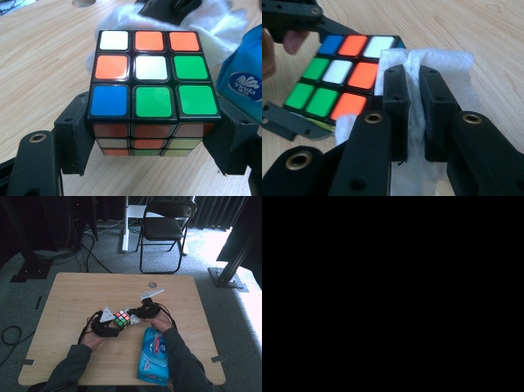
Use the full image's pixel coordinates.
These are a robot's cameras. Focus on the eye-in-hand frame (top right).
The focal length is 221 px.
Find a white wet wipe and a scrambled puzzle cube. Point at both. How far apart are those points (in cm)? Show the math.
White wet wipe: at (450, 62), depth ≈ 12.1 cm
Scrambled puzzle cube: at (343, 77), depth ≈ 11.8 cm
Offset in the image plane ≈ 5.9 cm
Depth offset = 12.1 - 11.8 = 0.3 cm
Distance = sqrt(offset in the image plane^2 + depth offset^2) = sqrt(5.9^2 + 0.3^2) = 5.9 cm
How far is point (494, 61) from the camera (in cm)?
21.9
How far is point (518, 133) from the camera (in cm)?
17.5
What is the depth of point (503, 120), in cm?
18.4
